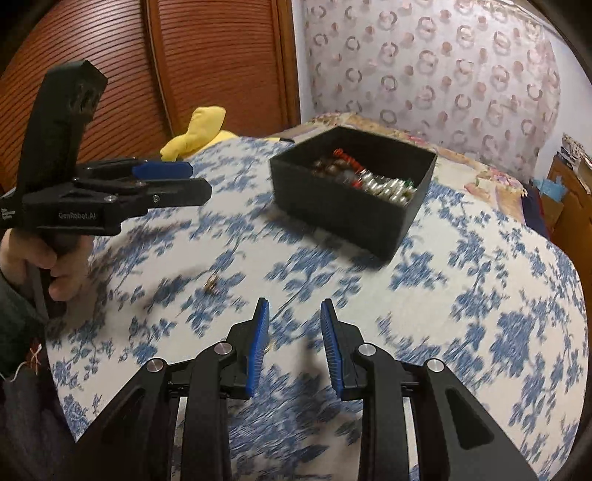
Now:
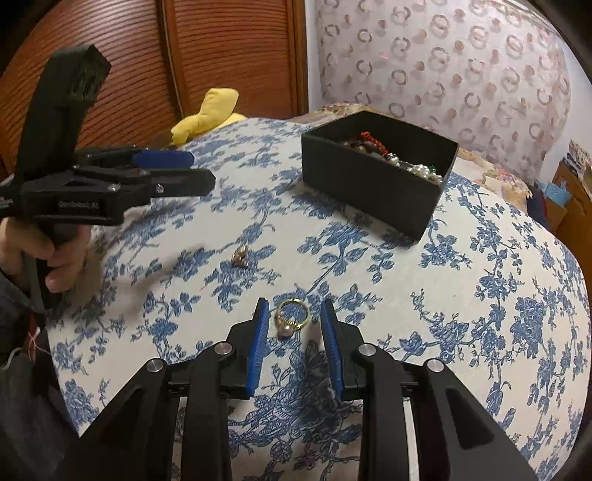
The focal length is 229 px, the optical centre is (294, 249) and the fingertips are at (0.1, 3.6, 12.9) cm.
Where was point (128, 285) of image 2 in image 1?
[116, 310]
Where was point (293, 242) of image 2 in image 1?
[261, 269]
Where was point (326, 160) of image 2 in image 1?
[294, 185]
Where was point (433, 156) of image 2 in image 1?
[409, 170]
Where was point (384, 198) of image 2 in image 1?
[351, 221]
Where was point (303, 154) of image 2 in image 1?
[273, 179]
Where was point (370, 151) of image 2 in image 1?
[342, 169]
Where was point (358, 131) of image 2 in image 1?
[331, 148]
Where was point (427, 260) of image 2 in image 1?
[397, 282]
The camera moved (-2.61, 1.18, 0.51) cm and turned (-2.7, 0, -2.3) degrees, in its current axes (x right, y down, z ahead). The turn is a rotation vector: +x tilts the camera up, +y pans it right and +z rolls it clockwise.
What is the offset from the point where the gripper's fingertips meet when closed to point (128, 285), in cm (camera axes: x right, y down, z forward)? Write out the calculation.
Same point in image 1: (116, 310)
Lens distortion: too large to triangulate
Depth ≈ 15.9 cm
Right of the camera ≈ -14.5 cm
Down from the camera ≈ 3.2 cm
Offset = (right, down, depth) − fingertips = (-14.5, 3.2, 15.9) − (0.1, 3.6, 12.9) = (-14.6, -0.4, 3.0) cm
Between the fingers? no
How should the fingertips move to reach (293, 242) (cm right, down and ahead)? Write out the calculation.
Same point in image 1: (261, 269)
Lens distortion: small
Without the rotation = (261, 269) rotated by (2.7, 0, 2.3) degrees = (261, 257)
Shift in x = 261 − 293 = -32 px
Pixels from centre = 261 − 294 = -33 px
Depth = (focal length × move right − pixels from centre × move ahead) ÷ shift = (229 × (-2.61) − (-33) × 0.51) ÷ (-32) = (-597.69 − (-16.83)) ÷ (-32) = -580.86 ÷ (-32) = 18.2 cm
Right of the camera = (x − centre x) × depth ÷ focal length = (293 − 294) × 18.2 ÷ 229 = -0.1 cm
Down from the camera = (y − centre y) × depth ÷ focal length = (242 − 249) × 18.2 ÷ 229 = -0.6 cm
Offset = (right, down, depth) − fingertips = (-0.1, -0.6, 18.2) − (0.1, 3.6, 12.9) = (-0.2, -4.2, 5.3) cm
Between the fingers? no
